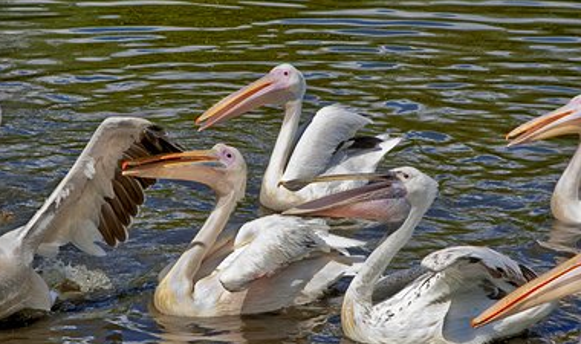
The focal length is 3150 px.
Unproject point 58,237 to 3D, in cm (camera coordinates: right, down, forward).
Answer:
(-108, 31, 1460)

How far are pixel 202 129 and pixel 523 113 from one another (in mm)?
2550

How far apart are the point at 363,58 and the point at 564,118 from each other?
5.86 metres

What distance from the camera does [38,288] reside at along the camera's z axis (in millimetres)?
14007

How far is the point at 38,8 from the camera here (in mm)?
25253

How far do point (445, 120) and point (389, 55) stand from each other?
3.34m

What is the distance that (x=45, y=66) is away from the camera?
854 inches

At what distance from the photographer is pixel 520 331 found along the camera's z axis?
1315 centimetres

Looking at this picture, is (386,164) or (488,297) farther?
(386,164)

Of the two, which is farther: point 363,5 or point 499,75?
point 363,5

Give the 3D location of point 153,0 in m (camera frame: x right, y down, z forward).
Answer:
(-1.14, -1.43, 26.33)

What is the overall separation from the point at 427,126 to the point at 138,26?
19.2 feet

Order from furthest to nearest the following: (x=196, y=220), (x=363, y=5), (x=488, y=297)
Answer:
(x=363, y=5)
(x=196, y=220)
(x=488, y=297)

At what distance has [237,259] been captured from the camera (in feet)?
45.3

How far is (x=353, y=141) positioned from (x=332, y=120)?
182mm

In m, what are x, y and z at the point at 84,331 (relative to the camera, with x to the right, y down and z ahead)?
(-0.88, 0.68, 13.51)

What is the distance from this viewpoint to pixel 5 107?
64.2 feet

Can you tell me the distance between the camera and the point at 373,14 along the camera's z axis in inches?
993

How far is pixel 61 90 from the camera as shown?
67.1 ft

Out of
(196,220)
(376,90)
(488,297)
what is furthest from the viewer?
(376,90)

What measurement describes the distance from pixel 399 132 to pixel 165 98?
76.6 inches

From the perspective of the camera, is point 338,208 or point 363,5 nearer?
point 338,208

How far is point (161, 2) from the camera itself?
85.9ft
